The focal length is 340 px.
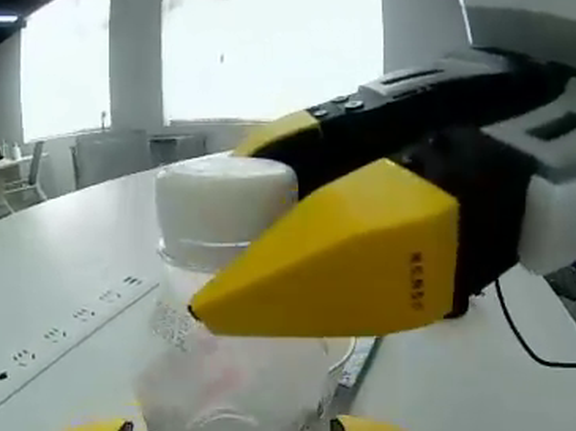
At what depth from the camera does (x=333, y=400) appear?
21.5 cm

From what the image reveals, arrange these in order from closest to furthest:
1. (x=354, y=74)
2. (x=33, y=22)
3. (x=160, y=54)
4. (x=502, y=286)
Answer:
(x=502, y=286), (x=354, y=74), (x=160, y=54), (x=33, y=22)

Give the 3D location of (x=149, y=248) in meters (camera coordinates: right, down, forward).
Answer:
(-0.204, 0.045, 0.460)

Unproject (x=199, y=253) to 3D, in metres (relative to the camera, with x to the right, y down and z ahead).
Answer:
(-0.019, 0.008, 0.070)

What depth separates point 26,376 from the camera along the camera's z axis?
0.611 feet

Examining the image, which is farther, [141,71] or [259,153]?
[141,71]

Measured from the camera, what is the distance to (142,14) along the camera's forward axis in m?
2.434

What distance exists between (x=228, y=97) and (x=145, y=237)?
7.349 feet

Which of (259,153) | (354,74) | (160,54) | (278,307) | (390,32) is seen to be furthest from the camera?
(160,54)

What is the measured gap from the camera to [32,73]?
2.991 m

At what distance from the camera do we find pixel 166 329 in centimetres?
7.7

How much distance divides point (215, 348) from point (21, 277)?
0.441 meters

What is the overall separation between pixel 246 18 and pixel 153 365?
274.6 centimetres

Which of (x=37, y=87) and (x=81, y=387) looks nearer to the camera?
(x=81, y=387)

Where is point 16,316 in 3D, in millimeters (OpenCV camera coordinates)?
(-293, 98, 260)

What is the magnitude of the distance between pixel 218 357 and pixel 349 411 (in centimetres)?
17.9

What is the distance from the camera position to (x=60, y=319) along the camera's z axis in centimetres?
27.0

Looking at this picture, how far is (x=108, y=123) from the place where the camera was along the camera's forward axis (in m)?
2.822

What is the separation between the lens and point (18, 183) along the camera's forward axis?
2.214m

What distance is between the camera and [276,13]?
2.219 metres

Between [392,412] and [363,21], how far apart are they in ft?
8.029

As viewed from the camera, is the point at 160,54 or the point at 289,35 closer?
the point at 289,35

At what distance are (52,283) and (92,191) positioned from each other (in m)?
0.588
